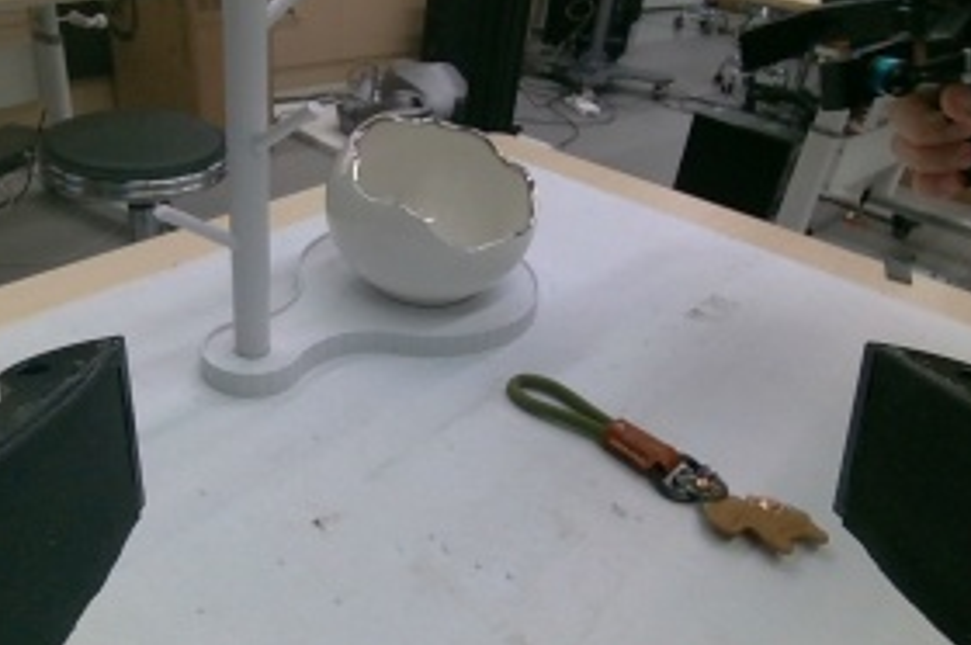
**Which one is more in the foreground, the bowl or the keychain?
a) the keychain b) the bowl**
a)

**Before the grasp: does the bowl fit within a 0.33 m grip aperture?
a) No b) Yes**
b)

